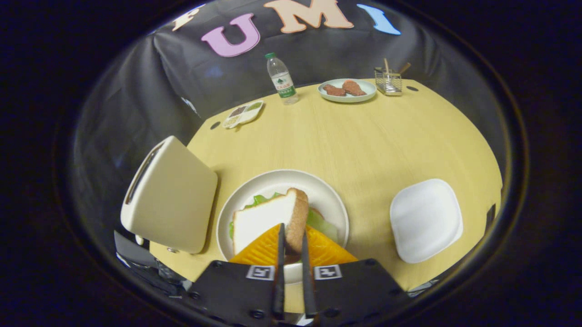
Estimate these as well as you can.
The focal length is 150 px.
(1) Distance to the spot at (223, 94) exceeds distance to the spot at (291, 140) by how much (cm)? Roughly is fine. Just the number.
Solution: 32
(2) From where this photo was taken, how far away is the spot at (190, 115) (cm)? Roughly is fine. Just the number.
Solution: 70
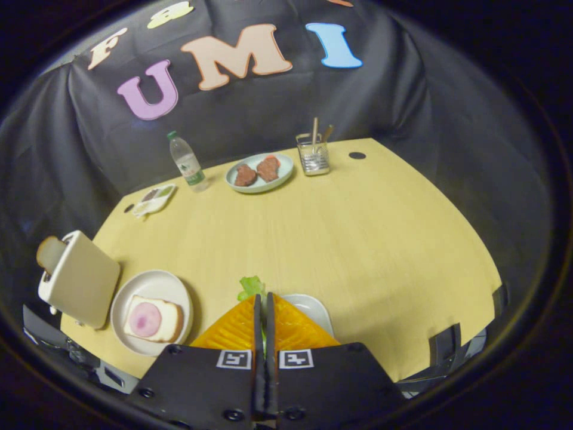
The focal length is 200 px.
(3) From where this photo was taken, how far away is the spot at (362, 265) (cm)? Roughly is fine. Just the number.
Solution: 31
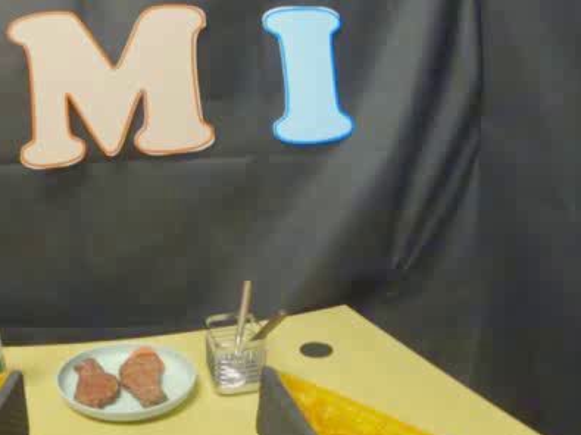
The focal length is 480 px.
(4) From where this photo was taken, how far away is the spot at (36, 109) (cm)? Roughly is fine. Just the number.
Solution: 78
